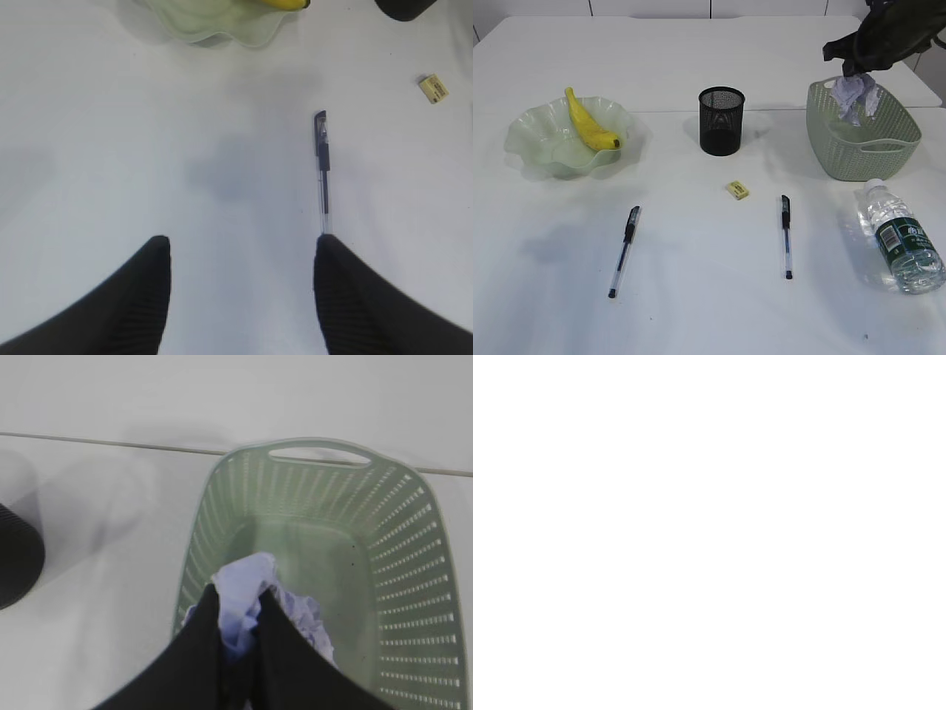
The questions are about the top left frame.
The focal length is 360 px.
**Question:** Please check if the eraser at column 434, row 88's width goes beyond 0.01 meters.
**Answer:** yes

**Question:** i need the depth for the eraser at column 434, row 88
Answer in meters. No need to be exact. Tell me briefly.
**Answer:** 0.45 meters.

